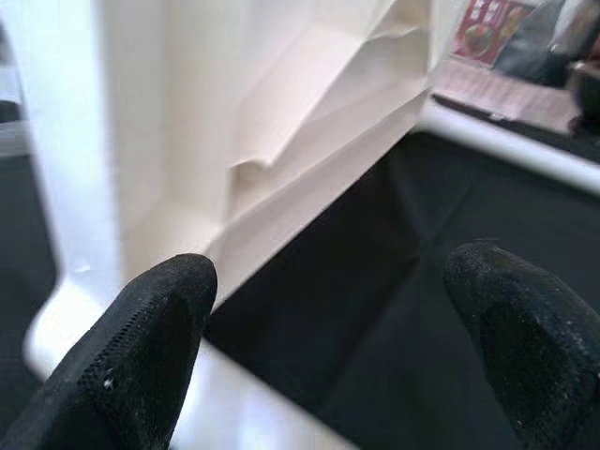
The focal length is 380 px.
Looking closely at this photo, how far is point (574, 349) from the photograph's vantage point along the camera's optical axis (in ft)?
0.198

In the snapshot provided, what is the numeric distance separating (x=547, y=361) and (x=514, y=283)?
0.016 meters

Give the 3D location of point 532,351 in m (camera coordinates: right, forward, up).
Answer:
(0.042, 0.068, -0.023)

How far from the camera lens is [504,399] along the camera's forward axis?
0.249ft

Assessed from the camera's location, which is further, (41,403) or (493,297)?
(493,297)

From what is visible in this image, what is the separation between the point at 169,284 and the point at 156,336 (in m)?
0.011

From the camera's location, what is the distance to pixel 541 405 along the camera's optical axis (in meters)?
0.066

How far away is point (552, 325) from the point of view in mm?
64

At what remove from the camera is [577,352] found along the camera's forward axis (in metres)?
0.060

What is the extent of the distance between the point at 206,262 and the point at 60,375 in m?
0.042

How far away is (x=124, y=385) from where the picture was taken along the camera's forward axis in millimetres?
62

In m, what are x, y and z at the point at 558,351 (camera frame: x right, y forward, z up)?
(0.043, 0.062, -0.021)

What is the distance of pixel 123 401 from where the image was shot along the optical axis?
6.1 centimetres

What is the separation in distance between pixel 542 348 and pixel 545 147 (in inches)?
17.33

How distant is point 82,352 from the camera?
0.203 feet

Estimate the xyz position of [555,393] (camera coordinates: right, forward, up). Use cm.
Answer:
(4.3, 6.4, -2.9)

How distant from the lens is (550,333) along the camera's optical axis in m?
0.064

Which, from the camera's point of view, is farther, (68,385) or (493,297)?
(493,297)
